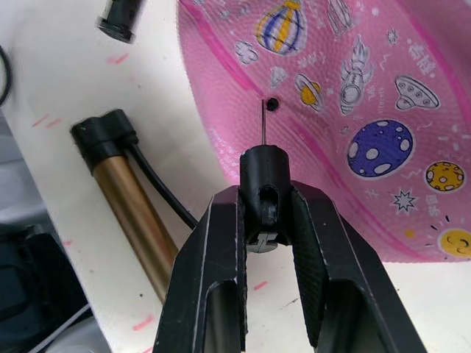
Operator: 4 cm of clearance, enough for the ball near x=383, y=132? Answer yes or no.
Robot: Yes.
Operator: For this image, determine the depth of the valve near x=272, y=103. A rough figure will do.
Robot: 13 cm.
